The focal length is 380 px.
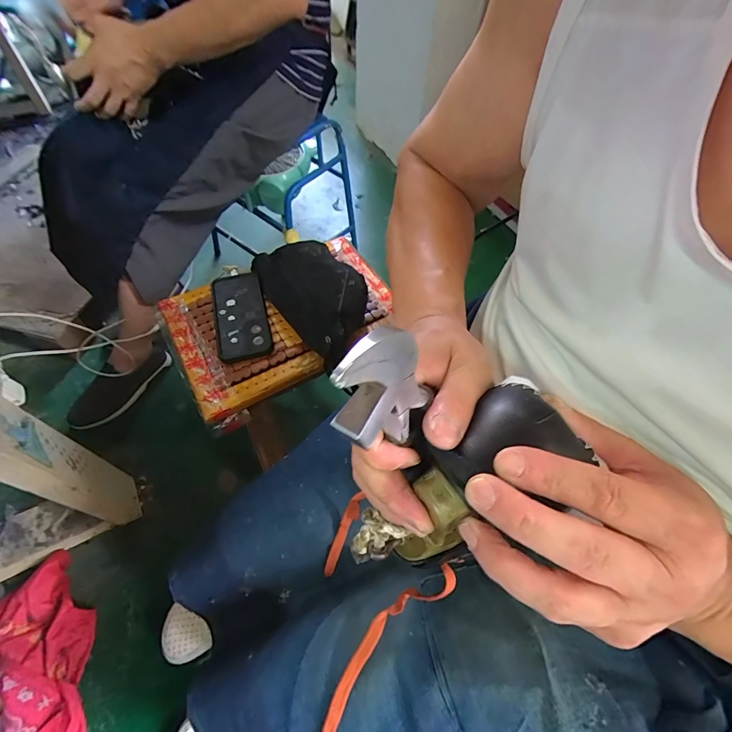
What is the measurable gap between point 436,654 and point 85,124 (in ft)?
3.197

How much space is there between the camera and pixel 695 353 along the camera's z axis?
0.186 metres

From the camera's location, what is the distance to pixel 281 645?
35.8 cm

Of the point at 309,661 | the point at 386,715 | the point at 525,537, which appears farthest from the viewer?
the point at 309,661

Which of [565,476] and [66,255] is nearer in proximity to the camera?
[565,476]

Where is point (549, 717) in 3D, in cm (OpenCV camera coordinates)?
(13.4, 25.8, 27.9)

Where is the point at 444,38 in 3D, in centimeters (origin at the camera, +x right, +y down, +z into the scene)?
(25.4, -105.8, 123.0)

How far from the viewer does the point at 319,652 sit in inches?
13.14

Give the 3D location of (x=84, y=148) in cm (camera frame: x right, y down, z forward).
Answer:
(-49.7, -38.5, 67.2)

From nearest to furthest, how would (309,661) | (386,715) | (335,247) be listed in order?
(386,715) → (309,661) → (335,247)

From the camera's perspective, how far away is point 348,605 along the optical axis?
14.46 inches

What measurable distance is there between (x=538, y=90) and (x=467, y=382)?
179 mm

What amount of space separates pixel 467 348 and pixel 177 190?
77.7cm

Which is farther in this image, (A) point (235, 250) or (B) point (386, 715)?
(A) point (235, 250)

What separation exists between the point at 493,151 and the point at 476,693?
405 millimetres

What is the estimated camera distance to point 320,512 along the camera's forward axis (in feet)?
1.281

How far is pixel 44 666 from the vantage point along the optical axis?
27.77 inches

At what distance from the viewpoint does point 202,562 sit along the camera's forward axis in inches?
15.19

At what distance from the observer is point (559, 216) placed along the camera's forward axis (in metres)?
0.230

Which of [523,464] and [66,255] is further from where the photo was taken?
[66,255]

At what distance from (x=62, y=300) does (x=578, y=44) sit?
1.440 metres

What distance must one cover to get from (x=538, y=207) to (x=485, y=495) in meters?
0.187

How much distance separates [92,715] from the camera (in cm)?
69.3
